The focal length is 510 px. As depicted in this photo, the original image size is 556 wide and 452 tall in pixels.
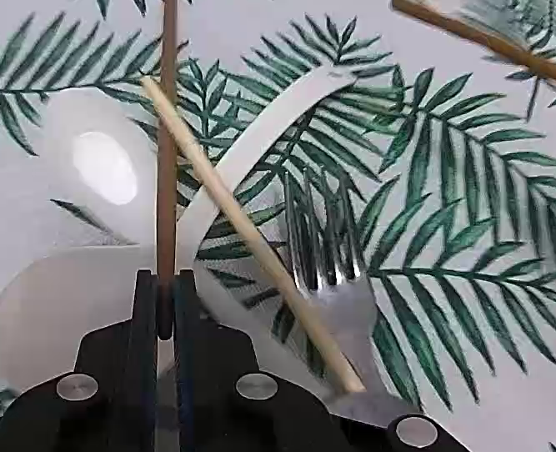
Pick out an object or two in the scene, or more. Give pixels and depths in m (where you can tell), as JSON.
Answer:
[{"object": "curved white spoon handle", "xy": [274, 133], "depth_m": 0.182}, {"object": "metal fork", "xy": [333, 258], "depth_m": 0.177}, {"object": "dark brown chopstick", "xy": [167, 107]}, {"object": "pale chopstick", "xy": [251, 233], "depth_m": 0.160}]

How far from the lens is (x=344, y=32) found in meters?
0.231

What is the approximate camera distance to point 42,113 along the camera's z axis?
18.4cm

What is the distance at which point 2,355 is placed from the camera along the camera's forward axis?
121 millimetres

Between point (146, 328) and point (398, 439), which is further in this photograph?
point (146, 328)

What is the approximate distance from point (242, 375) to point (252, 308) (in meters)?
0.071

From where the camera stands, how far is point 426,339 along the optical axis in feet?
0.557

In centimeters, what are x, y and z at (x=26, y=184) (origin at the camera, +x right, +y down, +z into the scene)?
(-9.0, -1.4, 16.9)

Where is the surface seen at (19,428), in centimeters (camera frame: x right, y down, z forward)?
(-3.8, 3.3, 6.9)

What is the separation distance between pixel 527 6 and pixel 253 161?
0.730ft

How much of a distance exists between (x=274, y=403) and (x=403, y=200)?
125 millimetres

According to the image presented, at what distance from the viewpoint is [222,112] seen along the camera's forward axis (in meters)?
0.198

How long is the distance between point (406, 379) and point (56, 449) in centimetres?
12.2

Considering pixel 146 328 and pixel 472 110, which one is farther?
pixel 472 110

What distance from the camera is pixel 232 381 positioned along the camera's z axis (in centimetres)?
9.2

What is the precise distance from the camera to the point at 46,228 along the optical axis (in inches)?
6.44

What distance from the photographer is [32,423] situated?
70 millimetres

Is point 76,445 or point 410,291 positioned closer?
point 76,445
